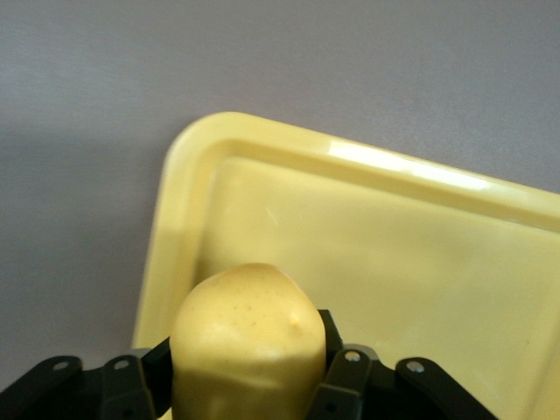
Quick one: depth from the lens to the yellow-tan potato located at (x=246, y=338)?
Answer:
Around 121mm.
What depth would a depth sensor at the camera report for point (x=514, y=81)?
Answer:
231mm, roughly.
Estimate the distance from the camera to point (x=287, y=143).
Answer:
The depth is 205mm.
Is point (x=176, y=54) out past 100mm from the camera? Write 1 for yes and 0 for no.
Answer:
1
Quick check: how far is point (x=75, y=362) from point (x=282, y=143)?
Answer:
Straight line: 149mm.
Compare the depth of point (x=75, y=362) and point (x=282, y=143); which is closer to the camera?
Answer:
Point (x=75, y=362) is closer.
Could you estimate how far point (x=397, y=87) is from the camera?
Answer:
225mm.
